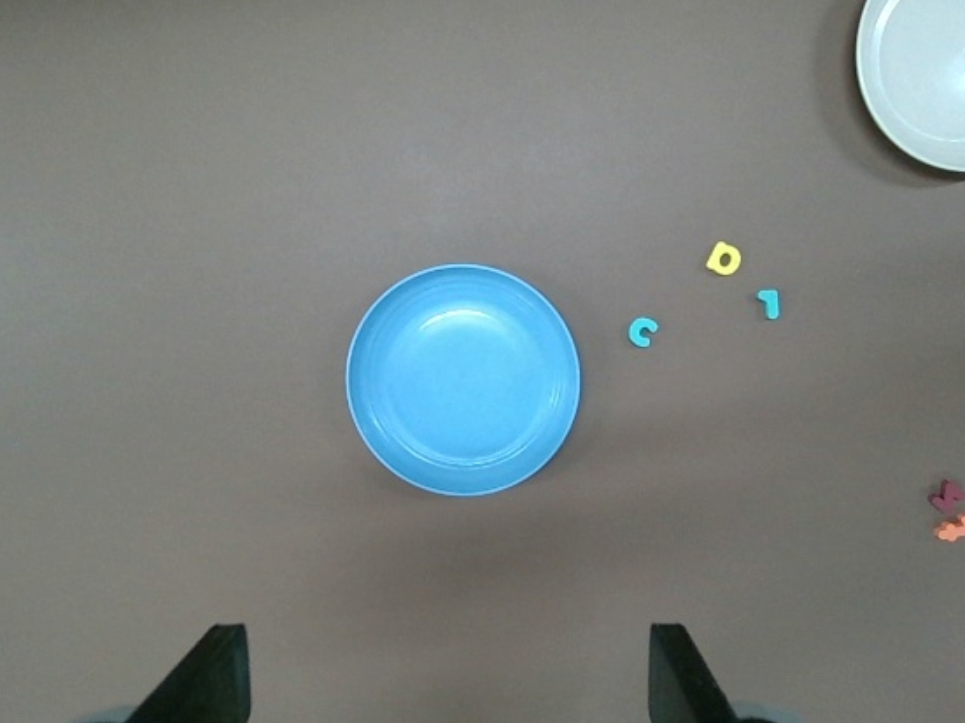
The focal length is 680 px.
**Would the blue plate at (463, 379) remain out ahead of the end effector after it moves 300 mm forward?
(a) No (b) Yes**
b

**How far above or below the gripper's pointing line does the blue plate sit in the in-hand camera?
(a) 27 mm up (b) 27 mm down**
a

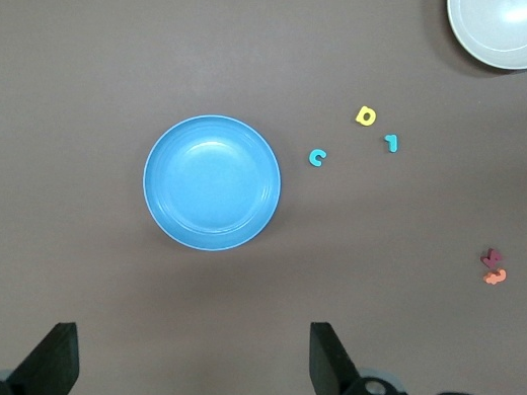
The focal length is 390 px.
**Would the blue plate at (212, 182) remain out ahead of the end effector after it moves 600 mm forward?
(a) Yes (b) No**
b

**How far above or below the gripper's pointing line does the blue plate sit in the in-hand camera?
(a) 25 mm down (b) 25 mm up**
b

